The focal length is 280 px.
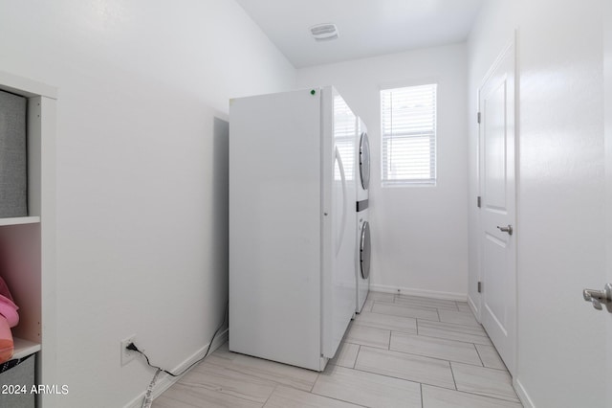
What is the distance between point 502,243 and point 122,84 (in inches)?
92.5

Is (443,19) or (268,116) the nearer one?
(268,116)

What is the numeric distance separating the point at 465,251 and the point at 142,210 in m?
2.91

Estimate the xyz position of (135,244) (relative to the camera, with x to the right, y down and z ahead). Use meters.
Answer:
(-0.85, 0.20, 1.40)

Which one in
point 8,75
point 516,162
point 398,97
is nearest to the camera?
point 8,75

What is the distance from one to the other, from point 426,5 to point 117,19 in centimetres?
222

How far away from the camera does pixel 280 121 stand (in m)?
1.79

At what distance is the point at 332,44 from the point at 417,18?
0.82 m

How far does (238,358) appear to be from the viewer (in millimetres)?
1889

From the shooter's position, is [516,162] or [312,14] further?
[312,14]

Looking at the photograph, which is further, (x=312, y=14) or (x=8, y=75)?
(x=312, y=14)

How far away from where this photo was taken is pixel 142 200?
1441mm

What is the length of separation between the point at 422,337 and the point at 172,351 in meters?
1.77

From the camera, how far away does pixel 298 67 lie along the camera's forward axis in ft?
11.3

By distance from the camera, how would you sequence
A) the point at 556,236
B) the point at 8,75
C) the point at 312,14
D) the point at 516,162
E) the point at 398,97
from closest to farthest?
the point at 8,75 → the point at 556,236 → the point at 516,162 → the point at 312,14 → the point at 398,97

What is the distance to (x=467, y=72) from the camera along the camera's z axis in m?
2.84

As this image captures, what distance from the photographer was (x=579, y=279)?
1020 millimetres

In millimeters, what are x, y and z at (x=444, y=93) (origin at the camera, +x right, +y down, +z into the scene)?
(1442, -1153, 2932)

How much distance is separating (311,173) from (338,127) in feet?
1.17

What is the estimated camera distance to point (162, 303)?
1561 mm

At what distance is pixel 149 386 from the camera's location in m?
1.48

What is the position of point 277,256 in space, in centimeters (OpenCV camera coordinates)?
(-18, 34, 181)

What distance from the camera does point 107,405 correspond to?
127 centimetres
